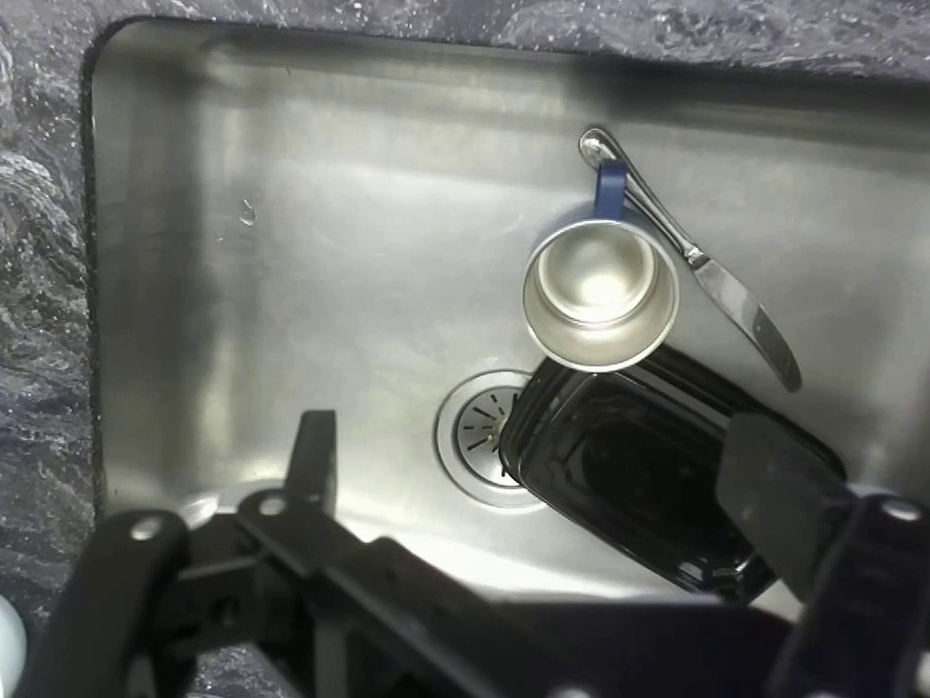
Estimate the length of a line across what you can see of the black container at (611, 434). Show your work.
Physical size: about 13.9 cm
Opposite edges: (614, 545), (720, 376)
Apparent size = sqrt((720 - 614)^2 + (545 - 376)^2) = 199 px
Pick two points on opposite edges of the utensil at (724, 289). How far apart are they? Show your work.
Physical size: about 22.1 cm
Opposite edges: (584, 131), (801, 376)
Apparent size = sqrt((801 - 584)^2 + (376 - 131)^2) = 327 px
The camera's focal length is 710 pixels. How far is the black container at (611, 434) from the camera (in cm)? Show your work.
Distance = focal length * physical size / apparent size = 710 * 13.9 / 199 = 49.6 cm
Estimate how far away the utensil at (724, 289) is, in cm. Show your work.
Distance = focal length * physical size / apparent size = 710 * 22.1 / 327 = 48.0 cm
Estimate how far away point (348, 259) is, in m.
0.540
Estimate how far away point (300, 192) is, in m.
0.533
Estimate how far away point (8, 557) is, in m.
0.560
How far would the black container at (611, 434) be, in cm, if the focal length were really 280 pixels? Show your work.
Distance = focal length * physical size / apparent size = 280 * 13.9 / 199 = 19.6 cm
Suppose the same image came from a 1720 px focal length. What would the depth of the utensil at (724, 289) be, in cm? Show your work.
Distance = focal length * physical size / apparent size = 1720 * 22.1 / 327 = 116.2 cm
